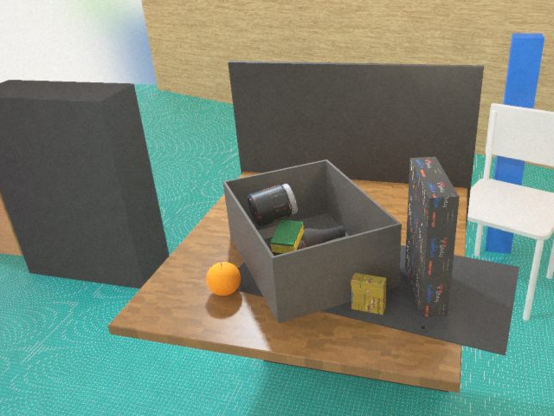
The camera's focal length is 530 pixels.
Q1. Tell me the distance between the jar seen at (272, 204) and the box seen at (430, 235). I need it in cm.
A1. Best guess: 42 cm.

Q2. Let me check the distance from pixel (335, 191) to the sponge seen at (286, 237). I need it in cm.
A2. Best guess: 25 cm.

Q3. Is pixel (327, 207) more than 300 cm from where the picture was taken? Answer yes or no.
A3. no

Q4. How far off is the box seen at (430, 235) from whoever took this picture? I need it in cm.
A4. That's 104 cm.

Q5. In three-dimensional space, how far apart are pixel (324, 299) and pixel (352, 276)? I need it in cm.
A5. 8 cm or so.

